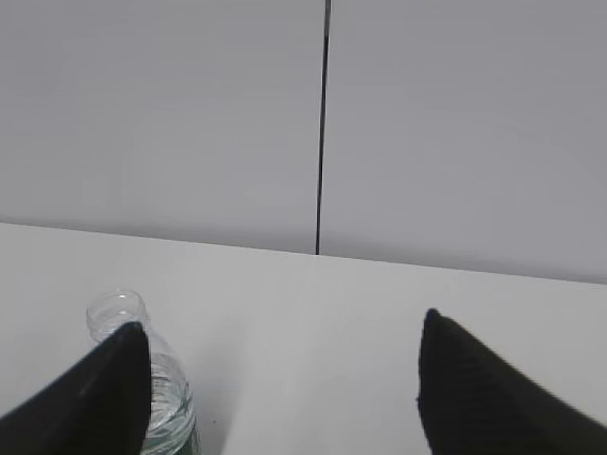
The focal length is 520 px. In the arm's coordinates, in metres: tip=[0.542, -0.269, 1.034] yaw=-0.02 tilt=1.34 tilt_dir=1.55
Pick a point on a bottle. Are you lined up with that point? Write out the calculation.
Bottle: at (165, 429)
Going straight down, the gripper lands: below the image
Error right in the image ≈ -0.066 m
Error up in the image ≈ 0.094 m
Image right, in the arm's axes = (cos(yaw), sin(yaw)) = (cos(-0.02), sin(-0.02)) = (1.000, -0.020)
Image up, in the arm's axes = (-sin(yaw), cos(yaw)) = (0.020, 1.000)
Move = error right · image right + error up · image up = -0.066 · (1.000, -0.020) + 0.094 · (0.020, 1.000) = (-0.064, 0.095) m
New position = tip + move = (0.542, -0.269) + (-0.064, 0.095) = (0.478, -0.174) m
Length of the move = √((-0.064)² + 0.095²) = 0.115 m
Lined up (within 0.02 m)? 0.115 ≥ 0.02, so no
